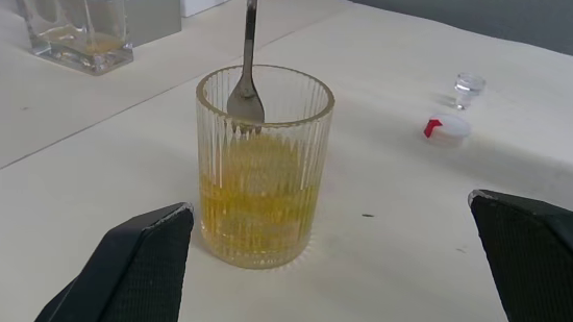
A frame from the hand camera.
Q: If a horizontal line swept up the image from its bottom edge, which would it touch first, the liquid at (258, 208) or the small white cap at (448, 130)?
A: The liquid.
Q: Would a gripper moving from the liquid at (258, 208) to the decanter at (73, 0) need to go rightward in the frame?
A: No.
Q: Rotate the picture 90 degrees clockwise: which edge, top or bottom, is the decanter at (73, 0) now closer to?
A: Top.
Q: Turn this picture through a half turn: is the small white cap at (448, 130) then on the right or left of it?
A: Left.
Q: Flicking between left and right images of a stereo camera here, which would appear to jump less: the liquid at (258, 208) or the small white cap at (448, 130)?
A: The small white cap.
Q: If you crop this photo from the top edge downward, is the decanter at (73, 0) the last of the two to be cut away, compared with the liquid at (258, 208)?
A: No.
